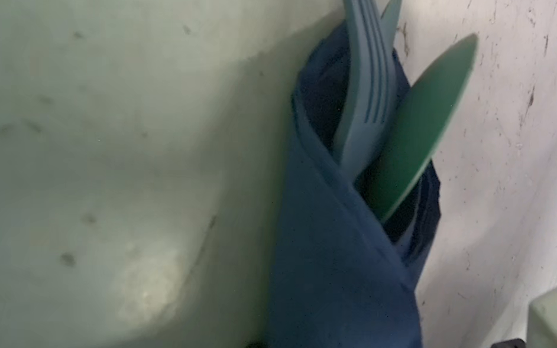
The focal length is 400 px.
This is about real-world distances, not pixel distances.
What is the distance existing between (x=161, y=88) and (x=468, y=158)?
13.5 cm

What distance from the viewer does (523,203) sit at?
224mm

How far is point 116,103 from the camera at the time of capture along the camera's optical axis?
0.075 m

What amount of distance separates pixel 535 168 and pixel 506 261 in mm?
63

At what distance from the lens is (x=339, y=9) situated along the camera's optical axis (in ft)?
0.329

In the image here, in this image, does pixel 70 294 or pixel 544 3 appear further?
pixel 544 3

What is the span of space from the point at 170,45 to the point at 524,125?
0.674 feet

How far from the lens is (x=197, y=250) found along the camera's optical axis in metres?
0.090

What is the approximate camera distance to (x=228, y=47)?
8.4 centimetres

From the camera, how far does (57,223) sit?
0.074 metres

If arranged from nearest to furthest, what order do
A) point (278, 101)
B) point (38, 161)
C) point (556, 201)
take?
1. point (38, 161)
2. point (278, 101)
3. point (556, 201)

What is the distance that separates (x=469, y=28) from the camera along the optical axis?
14.6 centimetres

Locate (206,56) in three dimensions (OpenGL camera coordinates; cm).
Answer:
(-1.3, 2.2, -8.2)

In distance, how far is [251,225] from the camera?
9.7cm

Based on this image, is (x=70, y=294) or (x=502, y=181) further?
(x=502, y=181)

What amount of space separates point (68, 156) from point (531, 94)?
0.227 meters

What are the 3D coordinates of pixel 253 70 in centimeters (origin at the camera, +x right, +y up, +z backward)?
(-0.5, 2.1, -8.9)

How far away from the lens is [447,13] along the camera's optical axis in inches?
5.26

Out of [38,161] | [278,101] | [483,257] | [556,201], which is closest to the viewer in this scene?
[38,161]

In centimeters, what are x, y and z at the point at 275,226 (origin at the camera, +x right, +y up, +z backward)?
(0.0, -1.2, -10.2)

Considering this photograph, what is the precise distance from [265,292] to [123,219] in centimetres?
3.9

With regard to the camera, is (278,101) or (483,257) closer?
(278,101)

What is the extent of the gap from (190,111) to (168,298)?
0.114ft
